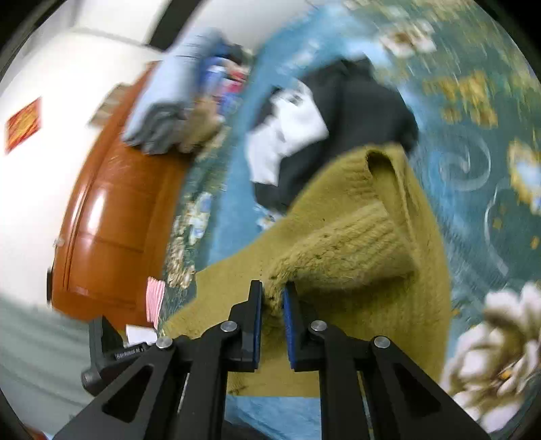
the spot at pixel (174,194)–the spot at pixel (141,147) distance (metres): 0.337
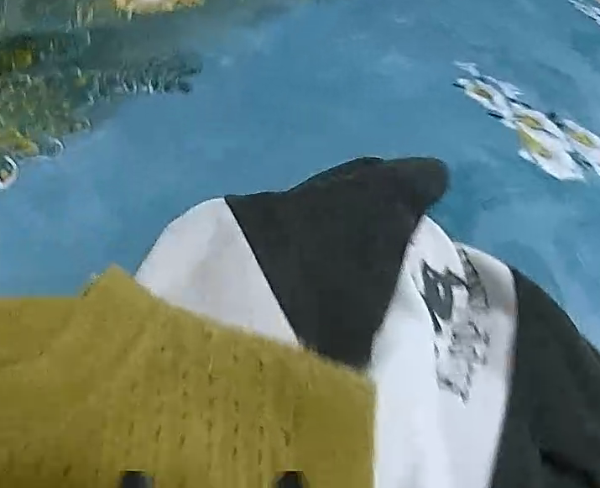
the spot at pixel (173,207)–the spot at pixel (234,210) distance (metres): 0.090
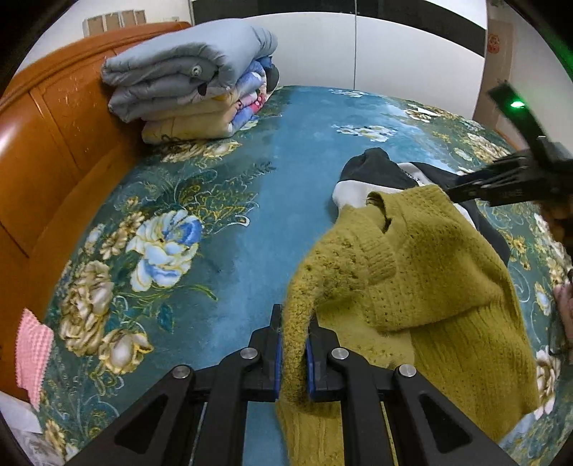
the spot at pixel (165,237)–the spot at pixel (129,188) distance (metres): 0.318
